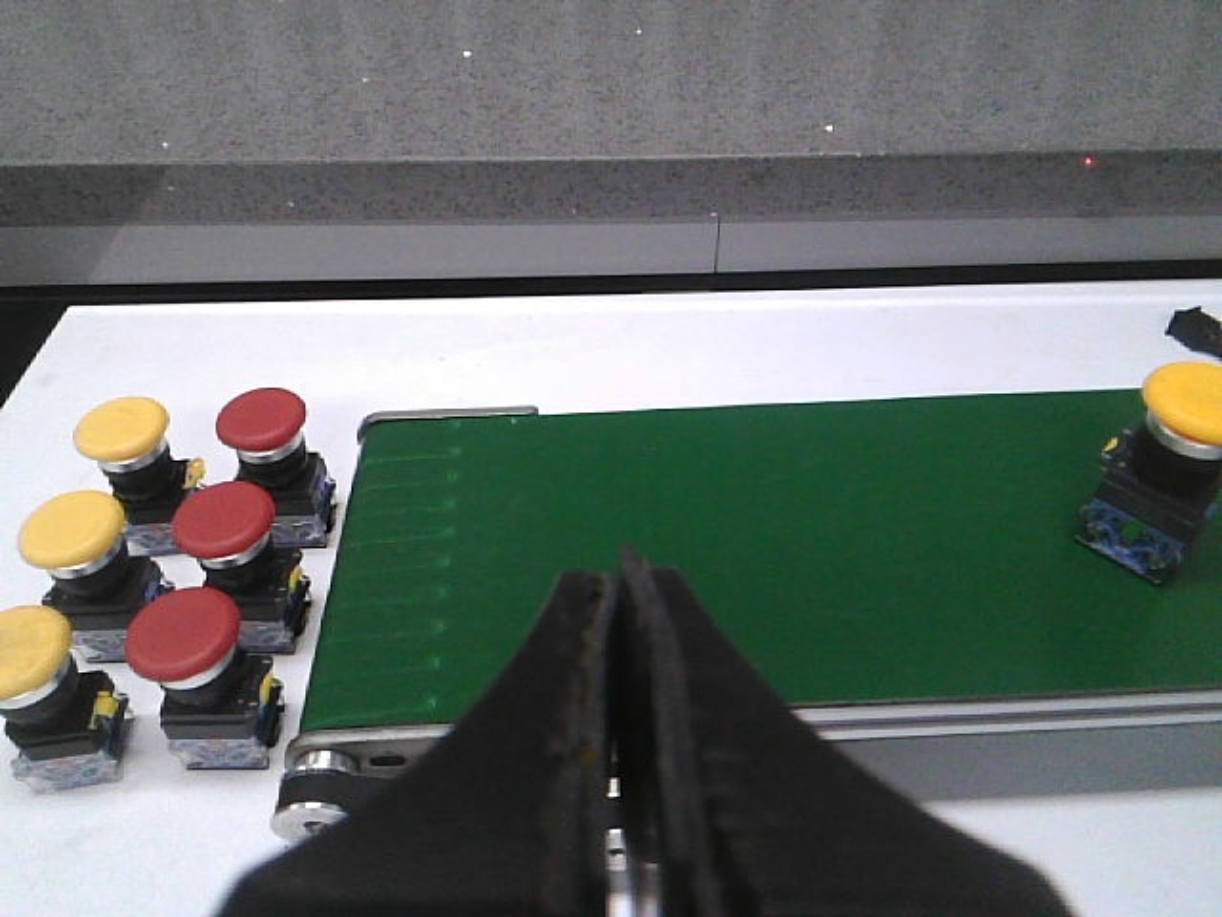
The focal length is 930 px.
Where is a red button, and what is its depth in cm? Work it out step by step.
Pixel: (184, 631)
Edge pixels: (128, 634), (237, 634)
Span in the image = 237 - 128 = 109 px
Physical span ~ 3.7 cm
Distance = focal length * physical span / span in the image = 930 * 3.7 / 109 = 31.6 cm
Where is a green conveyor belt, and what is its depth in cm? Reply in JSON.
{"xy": [881, 549], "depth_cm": 35.9}
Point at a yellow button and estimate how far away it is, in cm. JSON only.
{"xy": [125, 428], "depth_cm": 41.0}
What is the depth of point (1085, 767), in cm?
34.9
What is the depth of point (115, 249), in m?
0.58
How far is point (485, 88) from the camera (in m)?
0.60
